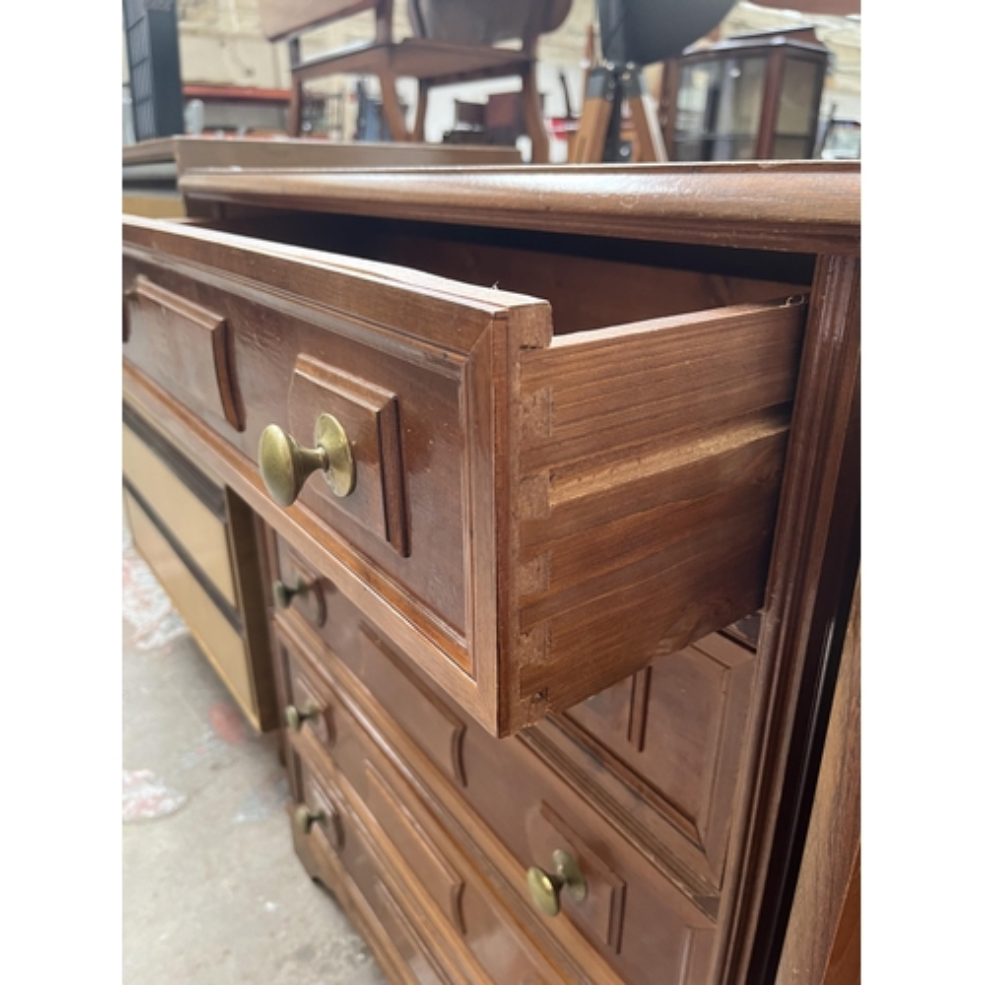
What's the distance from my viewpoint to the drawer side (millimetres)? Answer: 451 mm
